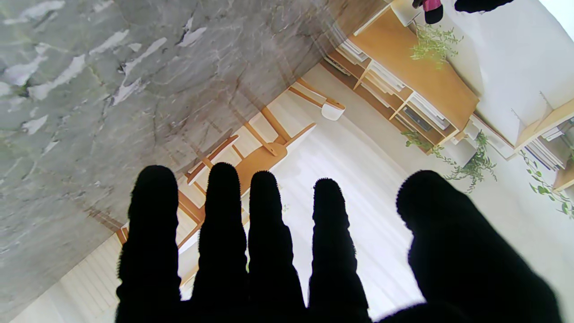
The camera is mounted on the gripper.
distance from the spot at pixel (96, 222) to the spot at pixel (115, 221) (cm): 7.0
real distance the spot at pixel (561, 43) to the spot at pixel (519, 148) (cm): 38.1
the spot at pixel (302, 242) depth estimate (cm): 49.1
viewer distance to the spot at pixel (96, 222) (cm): 37.8
